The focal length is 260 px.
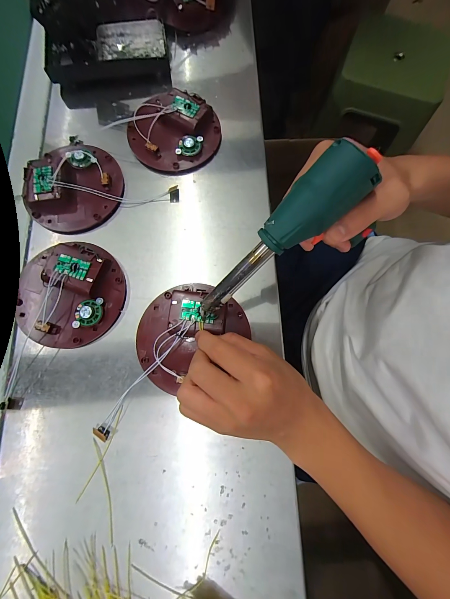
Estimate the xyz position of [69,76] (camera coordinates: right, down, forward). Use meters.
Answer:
(-0.216, -0.311, 0.358)

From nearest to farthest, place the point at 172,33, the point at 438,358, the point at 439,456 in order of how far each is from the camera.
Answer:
the point at 438,358 < the point at 439,456 < the point at 172,33

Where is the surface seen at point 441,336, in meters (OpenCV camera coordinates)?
(0.168, 0.029, 0.200)

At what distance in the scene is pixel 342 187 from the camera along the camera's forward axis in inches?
6.86

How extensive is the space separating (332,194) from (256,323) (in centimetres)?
25.4

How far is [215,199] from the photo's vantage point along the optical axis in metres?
0.332

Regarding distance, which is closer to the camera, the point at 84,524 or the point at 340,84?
the point at 84,524

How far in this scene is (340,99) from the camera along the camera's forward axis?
0.789m

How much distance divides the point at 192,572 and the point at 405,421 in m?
0.244

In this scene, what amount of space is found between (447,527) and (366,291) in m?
0.228

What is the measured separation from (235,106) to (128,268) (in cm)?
152.4

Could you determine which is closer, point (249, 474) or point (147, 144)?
point (249, 474)

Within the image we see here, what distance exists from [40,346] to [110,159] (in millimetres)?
244

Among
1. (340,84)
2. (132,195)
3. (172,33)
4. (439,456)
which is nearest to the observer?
(439,456)

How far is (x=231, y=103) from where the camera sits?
1.379 metres

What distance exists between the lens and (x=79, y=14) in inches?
14.06

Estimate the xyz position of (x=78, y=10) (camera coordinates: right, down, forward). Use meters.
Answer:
(-0.200, -0.398, 0.353)

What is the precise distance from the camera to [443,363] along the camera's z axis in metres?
0.189

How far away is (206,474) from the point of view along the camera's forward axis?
256 millimetres

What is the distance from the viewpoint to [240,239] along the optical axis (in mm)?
316

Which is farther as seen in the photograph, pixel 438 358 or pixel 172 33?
pixel 172 33

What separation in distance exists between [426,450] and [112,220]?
404 mm

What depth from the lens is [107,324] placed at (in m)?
0.287
